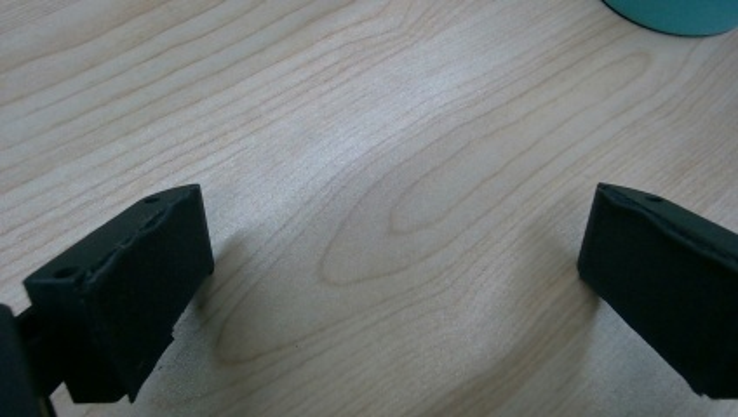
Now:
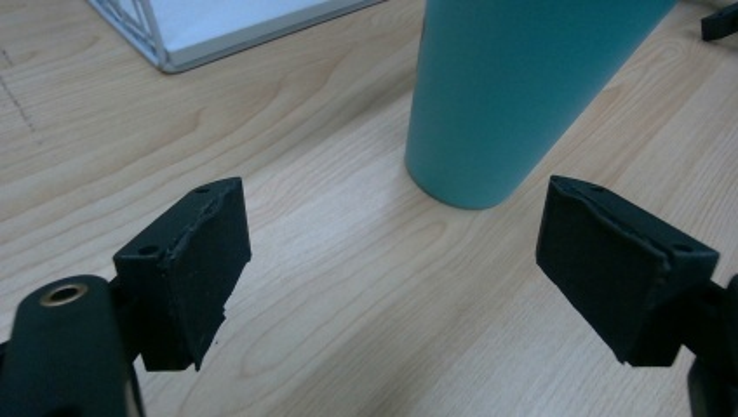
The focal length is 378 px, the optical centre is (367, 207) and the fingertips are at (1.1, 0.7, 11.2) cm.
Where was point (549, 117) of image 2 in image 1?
out of view
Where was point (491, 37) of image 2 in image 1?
out of view
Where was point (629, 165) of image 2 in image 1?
out of view
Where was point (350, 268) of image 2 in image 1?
[522, 107]
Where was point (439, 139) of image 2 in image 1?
out of view
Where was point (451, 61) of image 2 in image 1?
out of view
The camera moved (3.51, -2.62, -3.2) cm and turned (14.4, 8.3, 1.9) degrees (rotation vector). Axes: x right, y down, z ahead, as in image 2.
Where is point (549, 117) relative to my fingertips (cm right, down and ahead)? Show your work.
Same point in image 1: out of view, so can't triangulate
Depth ≈ 13.5 cm
Right of the camera = (x - centre x) · depth / focal length = (549 - 367) · 13.5 / 378 = 6.5 cm
Down from the camera = (y - centre y) · depth / focal length = (117 - 207) · 13.5 / 378 = -3.2 cm
Offset = (right, down, depth) - fingertips = (6.5, -3.2, 13.5) - (1.1, 0.7, 11.2) = (5.4, -3.9, 2.3) cm
If I closed now, would that point be between the fingertips? no
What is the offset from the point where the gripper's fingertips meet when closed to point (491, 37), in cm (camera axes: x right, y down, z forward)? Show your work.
Same point in image 1: out of view, so can't triangulate
Depth ≈ 11.6 cm
Right of the camera = (x - centre x) · depth / focal length = (491 - 367) · 11.6 / 378 = 3.8 cm
Down from the camera = (y - centre y) · depth / focal length = (37 - 207) · 11.6 / 378 = -5.2 cm
Offset = (right, down, depth) - fingertips = (3.8, -5.2, 11.6) - (1.1, 0.7, 11.2) = (2.7, -5.9, 0.4) cm
If I closed now, would that point be between the fingertips? no
